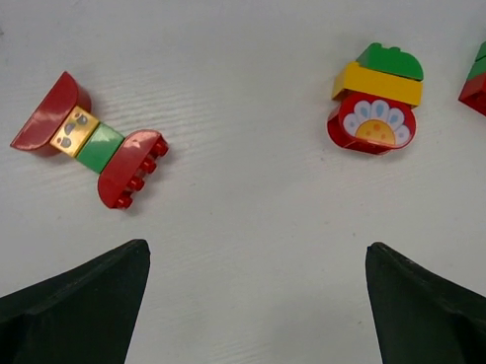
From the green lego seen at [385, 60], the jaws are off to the left as seen in the photo.
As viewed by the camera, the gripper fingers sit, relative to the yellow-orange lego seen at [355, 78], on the left.
